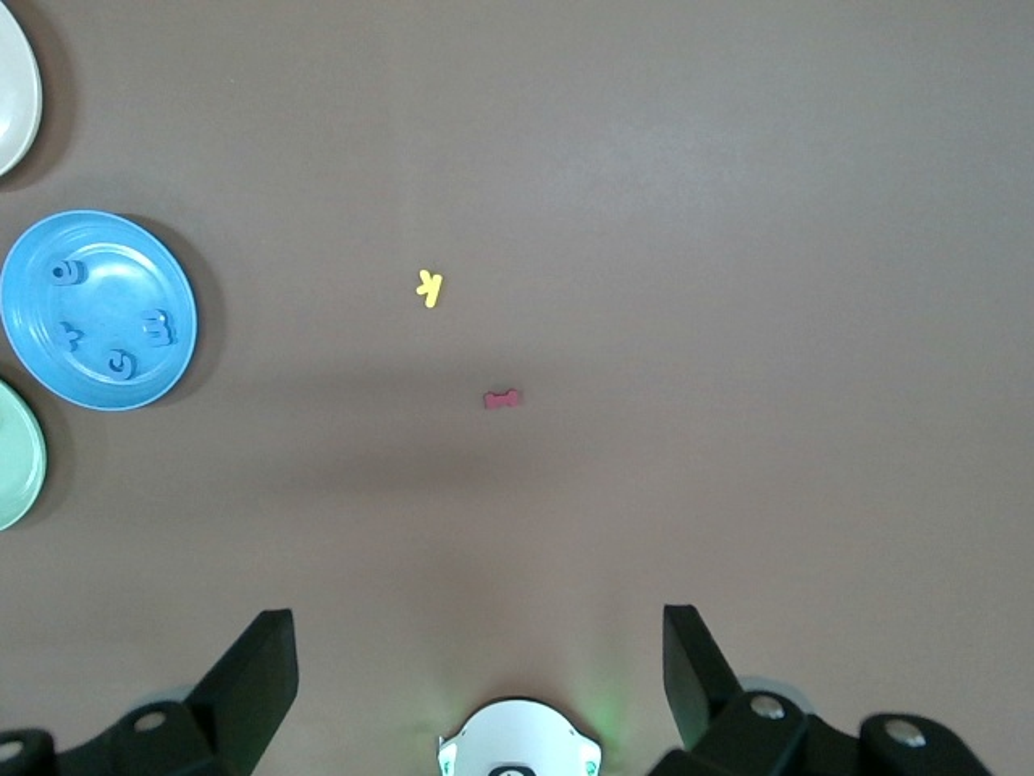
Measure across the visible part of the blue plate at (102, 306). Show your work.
Real span ≈ 19.9 cm
Edges: (99, 210), (99, 409)
Span in the image = 409 − 210 = 199 px
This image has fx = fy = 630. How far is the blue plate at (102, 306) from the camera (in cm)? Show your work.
Depth = focal length × real span ÷ span in the image = 630 × 19.9 ÷ 199 = 63.0 cm
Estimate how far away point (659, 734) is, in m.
0.723
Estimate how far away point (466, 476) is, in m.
0.662
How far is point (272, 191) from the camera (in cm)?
60.6
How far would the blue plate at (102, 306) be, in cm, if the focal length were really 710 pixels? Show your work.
Depth = focal length × real span ÷ span in the image = 710 × 19.9 ÷ 199 = 71.0 cm
